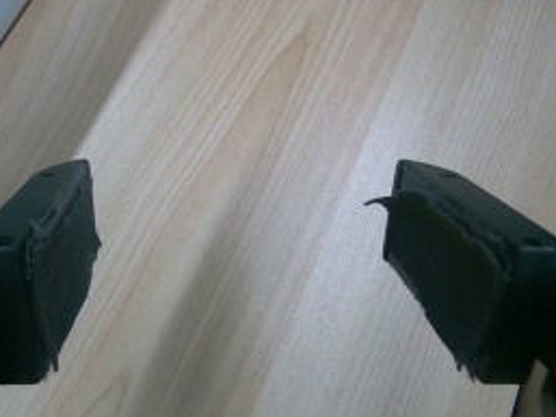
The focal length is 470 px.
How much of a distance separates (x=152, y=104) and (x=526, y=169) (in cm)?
14.8

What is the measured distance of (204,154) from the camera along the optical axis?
0.169 meters

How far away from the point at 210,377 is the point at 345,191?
0.081 meters

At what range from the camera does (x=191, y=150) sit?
16.8 centimetres

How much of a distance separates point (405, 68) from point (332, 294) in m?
0.096

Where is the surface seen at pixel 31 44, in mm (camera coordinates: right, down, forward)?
(-91, -61, 162)

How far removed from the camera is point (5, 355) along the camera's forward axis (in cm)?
6.7

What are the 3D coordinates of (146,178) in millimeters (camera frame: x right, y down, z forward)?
(-47, -11, 162)

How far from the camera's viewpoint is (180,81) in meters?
0.173

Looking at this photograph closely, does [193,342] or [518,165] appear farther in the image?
[518,165]

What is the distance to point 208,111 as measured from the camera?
0.173 m

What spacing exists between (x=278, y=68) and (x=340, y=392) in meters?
0.120

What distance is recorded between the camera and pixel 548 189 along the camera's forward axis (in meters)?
0.199

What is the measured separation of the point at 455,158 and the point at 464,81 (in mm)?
34

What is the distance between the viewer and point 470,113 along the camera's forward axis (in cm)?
19.9

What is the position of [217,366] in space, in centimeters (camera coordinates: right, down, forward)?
(-2.0, 5.2, 15.5)

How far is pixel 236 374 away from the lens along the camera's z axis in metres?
0.156

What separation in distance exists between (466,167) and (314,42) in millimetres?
76

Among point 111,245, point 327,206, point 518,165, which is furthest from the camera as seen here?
point 518,165

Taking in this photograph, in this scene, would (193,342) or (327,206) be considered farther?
(327,206)

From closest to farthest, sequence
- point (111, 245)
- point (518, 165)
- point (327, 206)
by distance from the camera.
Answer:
point (111, 245) → point (327, 206) → point (518, 165)

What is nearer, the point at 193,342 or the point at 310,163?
the point at 193,342

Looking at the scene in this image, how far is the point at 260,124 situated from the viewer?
0.177 m
